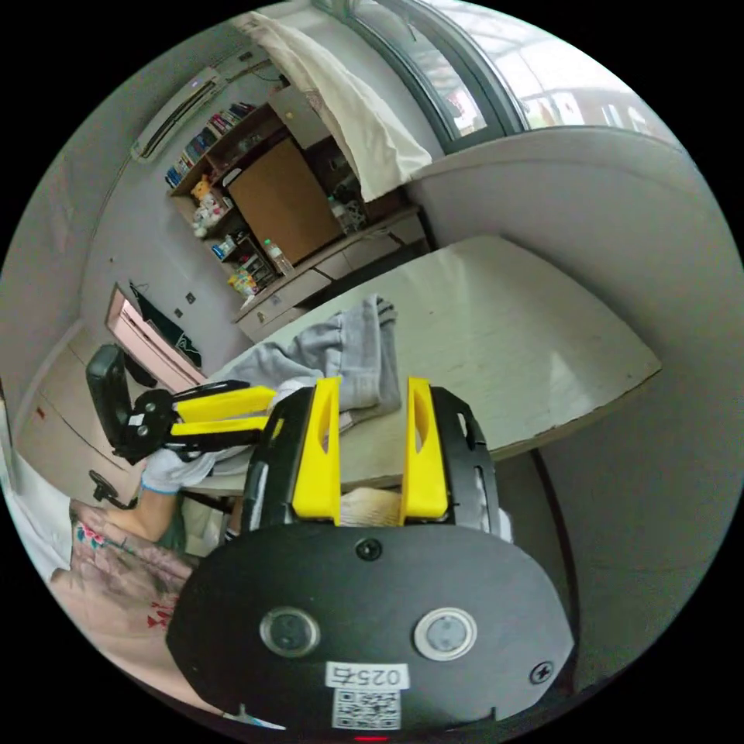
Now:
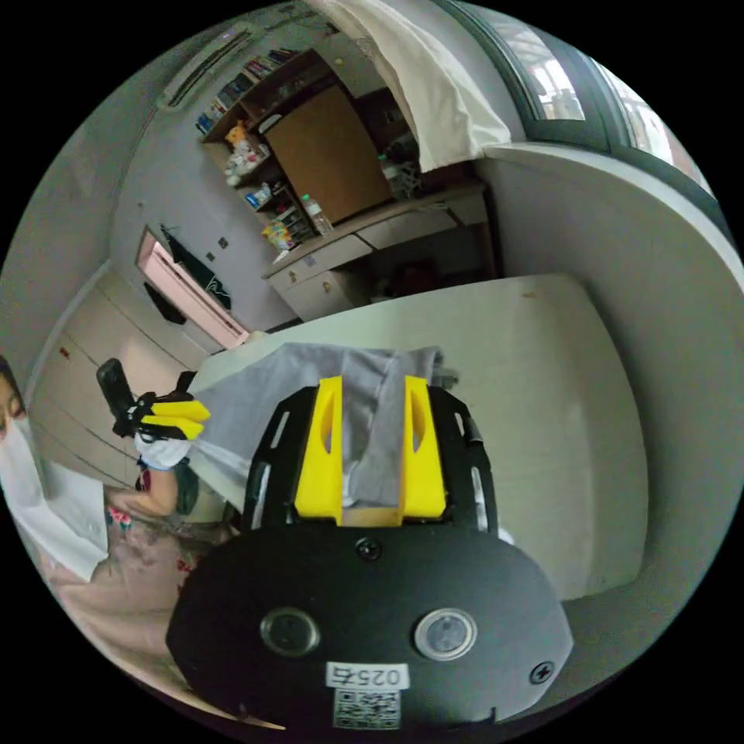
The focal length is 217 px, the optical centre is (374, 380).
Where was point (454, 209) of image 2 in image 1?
[395, 232]
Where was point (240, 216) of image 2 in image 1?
[206, 270]
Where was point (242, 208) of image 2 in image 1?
[209, 260]
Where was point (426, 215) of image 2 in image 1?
[373, 242]
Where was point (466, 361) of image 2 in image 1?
[417, 294]
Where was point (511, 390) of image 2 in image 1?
[456, 295]
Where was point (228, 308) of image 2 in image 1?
[198, 366]
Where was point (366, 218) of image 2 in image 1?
[322, 254]
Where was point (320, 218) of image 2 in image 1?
[281, 260]
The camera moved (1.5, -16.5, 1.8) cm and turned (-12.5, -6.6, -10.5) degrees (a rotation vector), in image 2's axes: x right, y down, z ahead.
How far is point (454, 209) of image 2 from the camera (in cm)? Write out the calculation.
In image 1: (395, 232)
Lens distortion: too large to triangulate
Depth by eye ≈ 75.6 cm
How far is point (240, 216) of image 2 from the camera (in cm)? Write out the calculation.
In image 1: (206, 270)
Lens distortion: too large to triangulate
Depth by eye ≈ 135.5 cm
